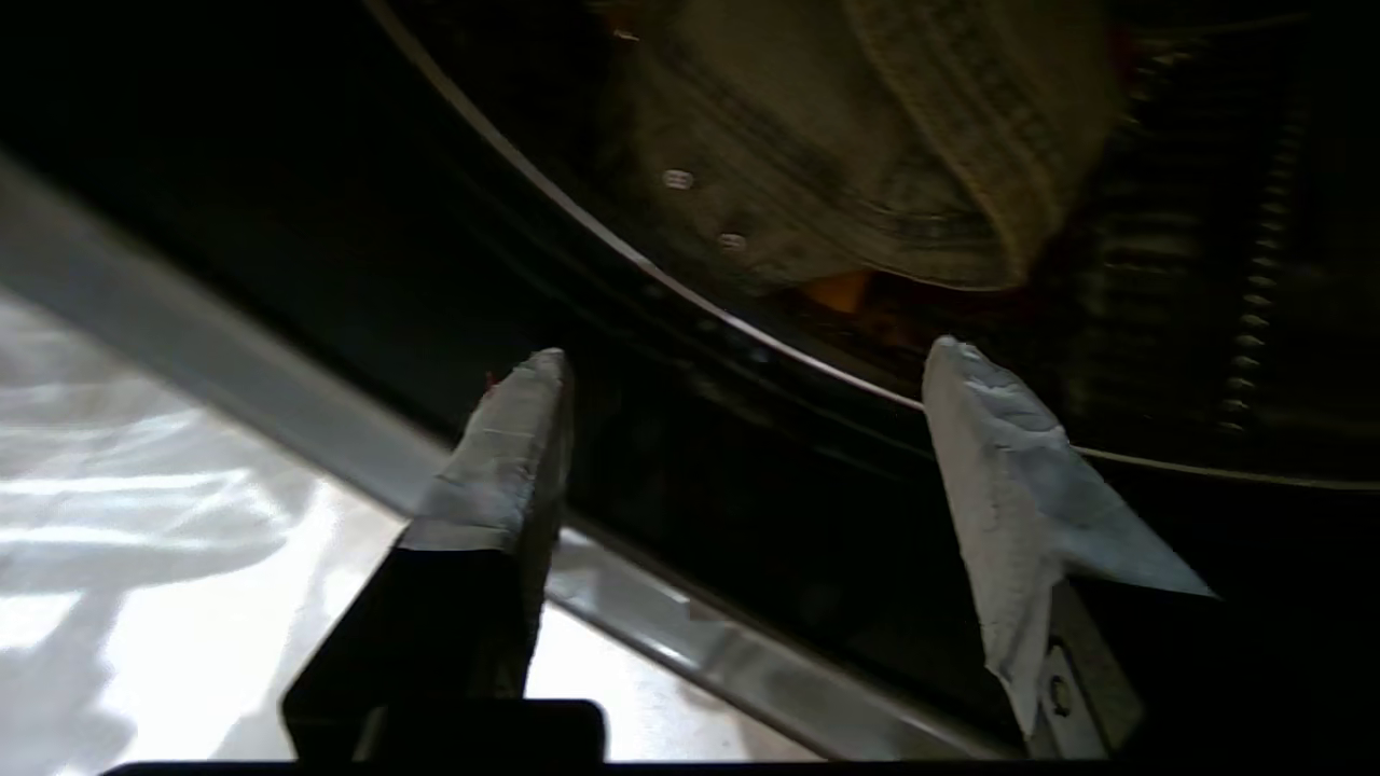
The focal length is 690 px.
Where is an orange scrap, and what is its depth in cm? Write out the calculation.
Position in the image: (840, 290)
Endpoints: (801, 292), (864, 292)
Size in pixels = 864 - 801 = 63 px
Real size ~ 2.5 cm
Distance = focal length * real size / size in pixels = 690 * 2.5 / 63 = 27.4 cm
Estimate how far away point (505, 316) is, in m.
0.240
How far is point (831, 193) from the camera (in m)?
0.230
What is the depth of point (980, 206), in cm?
18.9
